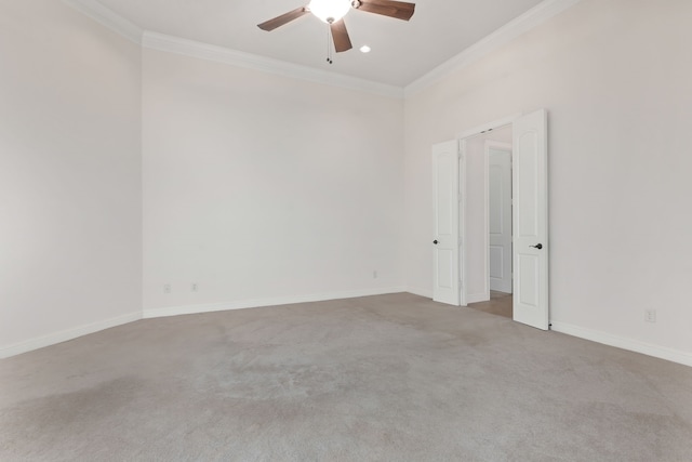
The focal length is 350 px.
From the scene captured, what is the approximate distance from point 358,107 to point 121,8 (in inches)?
132

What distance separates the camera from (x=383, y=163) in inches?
239

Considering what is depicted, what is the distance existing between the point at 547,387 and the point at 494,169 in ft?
15.4

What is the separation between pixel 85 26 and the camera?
12.4 ft

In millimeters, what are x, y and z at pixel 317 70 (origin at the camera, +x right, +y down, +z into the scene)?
(-440, -2455, 5402)

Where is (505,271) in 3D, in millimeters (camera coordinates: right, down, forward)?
(2872, 720, 6340)

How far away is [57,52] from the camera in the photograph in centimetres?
349

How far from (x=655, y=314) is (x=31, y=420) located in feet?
15.1

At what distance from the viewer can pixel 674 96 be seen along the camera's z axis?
2930mm

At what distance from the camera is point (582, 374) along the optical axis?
2652 mm

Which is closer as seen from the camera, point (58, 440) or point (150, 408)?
point (58, 440)

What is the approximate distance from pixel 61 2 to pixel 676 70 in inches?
225

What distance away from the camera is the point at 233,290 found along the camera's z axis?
4.90 meters

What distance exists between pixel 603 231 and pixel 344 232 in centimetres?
342

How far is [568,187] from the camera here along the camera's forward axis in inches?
145

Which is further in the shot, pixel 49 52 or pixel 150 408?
pixel 49 52

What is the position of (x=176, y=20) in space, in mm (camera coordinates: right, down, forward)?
(-1960, -2442, 4078)

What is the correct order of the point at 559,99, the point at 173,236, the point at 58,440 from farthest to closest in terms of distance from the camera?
the point at 173,236 → the point at 559,99 → the point at 58,440

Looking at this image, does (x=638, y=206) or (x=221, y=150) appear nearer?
(x=638, y=206)

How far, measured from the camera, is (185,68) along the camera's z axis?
4.63 metres

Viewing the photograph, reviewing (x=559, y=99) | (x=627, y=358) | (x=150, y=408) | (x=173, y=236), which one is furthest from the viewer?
(x=173, y=236)

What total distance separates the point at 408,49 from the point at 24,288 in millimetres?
5044

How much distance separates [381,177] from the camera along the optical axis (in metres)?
6.05
